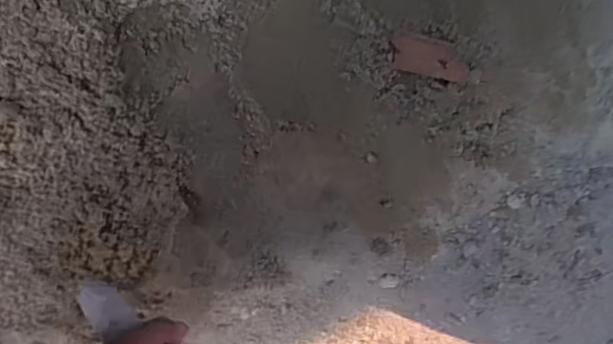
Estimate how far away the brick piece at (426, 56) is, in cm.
60.0
